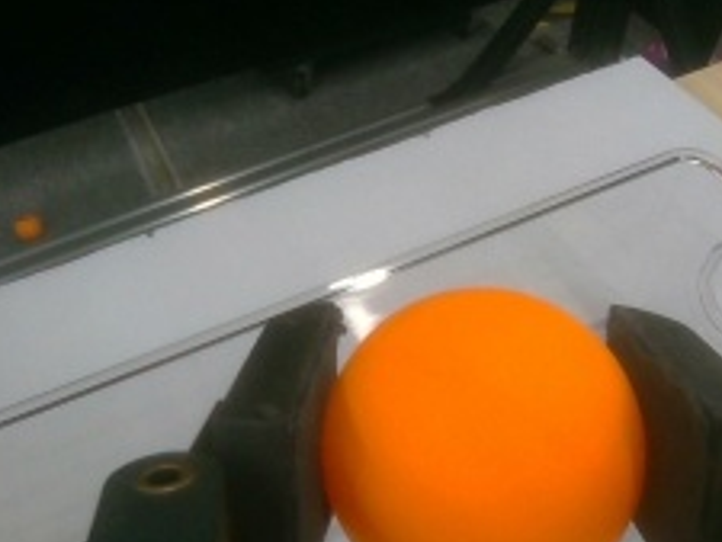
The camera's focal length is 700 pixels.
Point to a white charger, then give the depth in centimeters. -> Not visible
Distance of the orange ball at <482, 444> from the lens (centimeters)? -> About 7.3 cm
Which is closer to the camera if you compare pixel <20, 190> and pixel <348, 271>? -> Pixel <348, 271>
